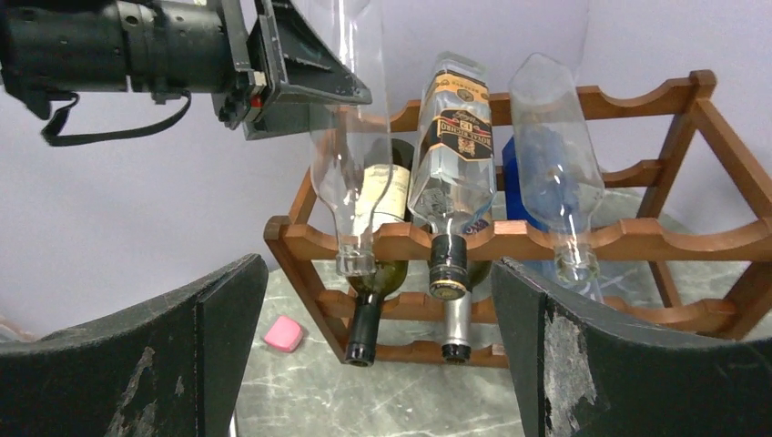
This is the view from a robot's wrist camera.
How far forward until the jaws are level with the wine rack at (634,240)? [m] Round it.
0.10 metres ahead.
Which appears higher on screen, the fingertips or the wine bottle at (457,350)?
The fingertips are higher in the camera image.
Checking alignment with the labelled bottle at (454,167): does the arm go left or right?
Pretty sure it's right.
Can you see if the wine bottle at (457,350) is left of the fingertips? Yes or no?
No
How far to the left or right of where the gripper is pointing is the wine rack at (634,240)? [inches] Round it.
Looks like 8 inches to the right.
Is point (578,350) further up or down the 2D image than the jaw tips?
Point (578,350) is further down in the 2D image.
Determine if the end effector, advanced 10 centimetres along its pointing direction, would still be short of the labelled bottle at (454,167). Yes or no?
Yes
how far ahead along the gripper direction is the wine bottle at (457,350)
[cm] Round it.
Around 6 centimetres to go.
